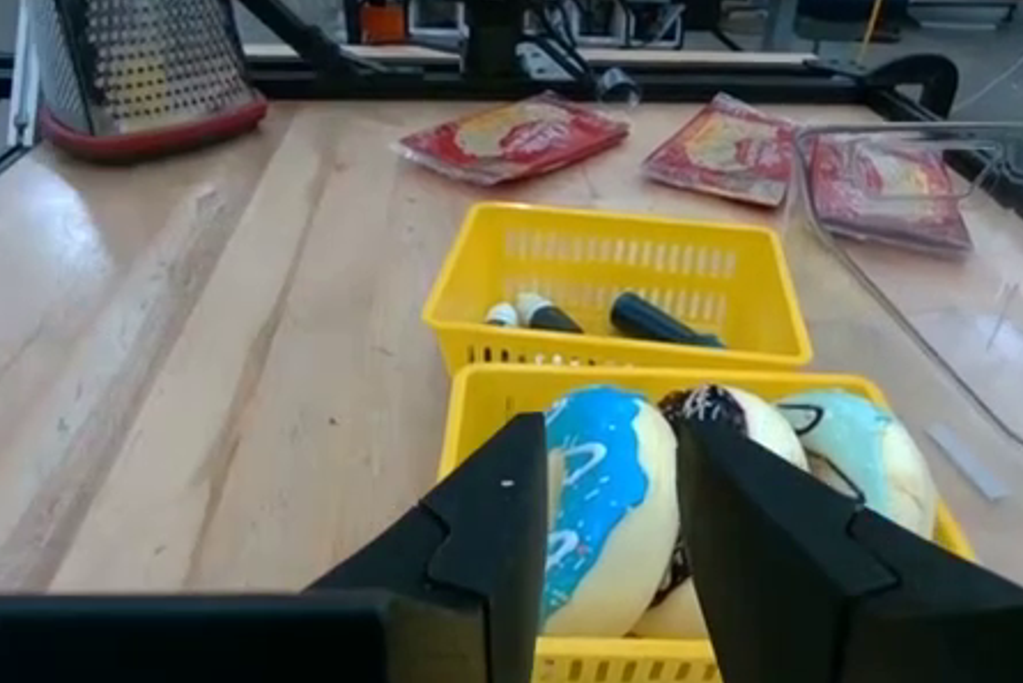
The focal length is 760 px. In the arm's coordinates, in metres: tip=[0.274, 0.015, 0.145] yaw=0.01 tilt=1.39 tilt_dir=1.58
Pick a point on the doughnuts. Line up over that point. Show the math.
Doughnuts: at (608, 507)
Where the gripper would land: below the image
Error right in the image ~ 0.009 m
Error up in the image ~ 0.061 m
Image right, in the arm's axes = (cos(yaw), sin(yaw)) = (cos(0.01), sin(0.01)) = (1.000, 0.010)
Image up, in the arm's axes = (-sin(yaw), cos(yaw)) = (-0.010, 1.000)
Move = error right * image right + error up * image up = 0.009 * (1.000, 0.010) + 0.061 * (-0.010, 1.000) = (0.008, 0.061) m
Goal = tip + move = (0.274, 0.015) + (0.008, 0.061) = (0.282, 0.076) m
Length of the move = sqrt(0.008**2 + 0.061**2) = 0.062 m
Lined up to begin with (within 0.02 m)? 0.062 >= 0.02, so no
